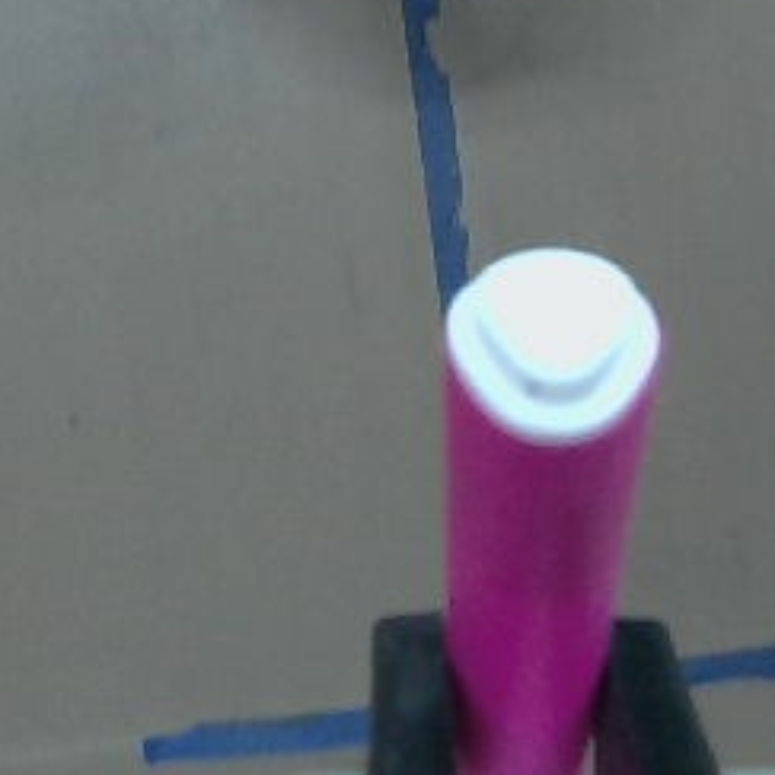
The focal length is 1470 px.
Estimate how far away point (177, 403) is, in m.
0.407
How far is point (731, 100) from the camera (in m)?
0.415
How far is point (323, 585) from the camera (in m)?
0.407
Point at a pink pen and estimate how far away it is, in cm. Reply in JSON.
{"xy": [550, 333], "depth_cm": 11.0}
